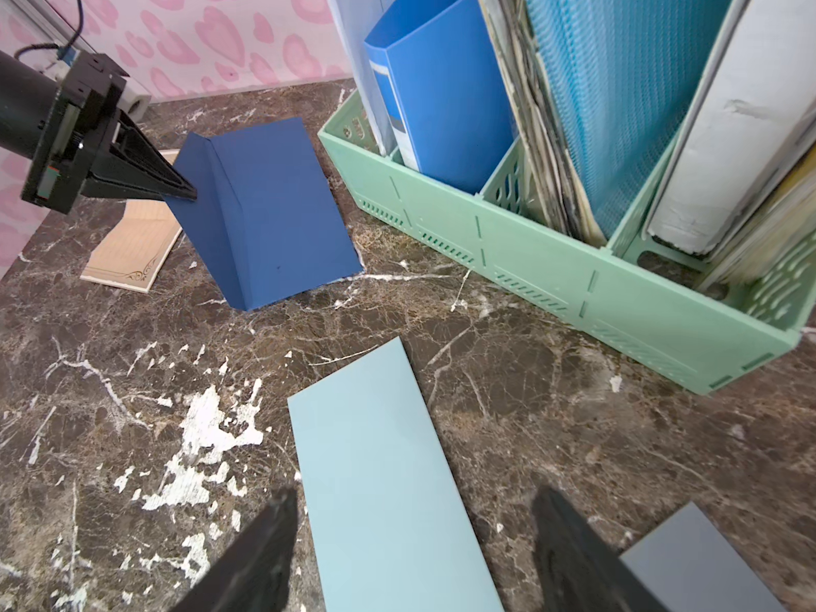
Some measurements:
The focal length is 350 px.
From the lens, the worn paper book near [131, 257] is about 17.5 in away.
